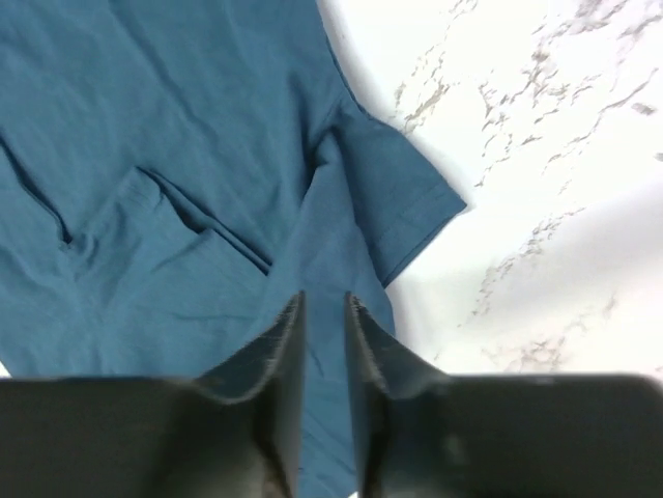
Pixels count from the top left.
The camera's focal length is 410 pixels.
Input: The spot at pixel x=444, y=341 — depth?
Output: ~25.1 cm
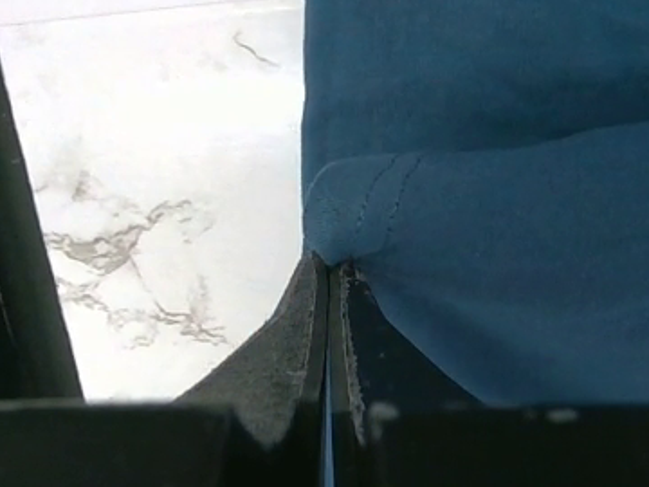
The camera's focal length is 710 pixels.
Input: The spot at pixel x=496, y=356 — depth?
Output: ~19.6 cm
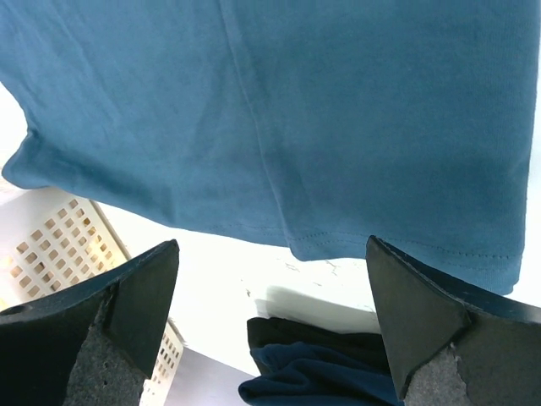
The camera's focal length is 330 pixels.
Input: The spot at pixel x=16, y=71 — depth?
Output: ~24.8 cm
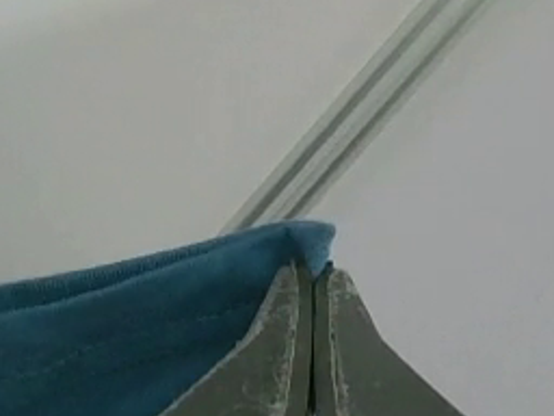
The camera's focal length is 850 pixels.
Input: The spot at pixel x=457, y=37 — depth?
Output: ~60.6 cm
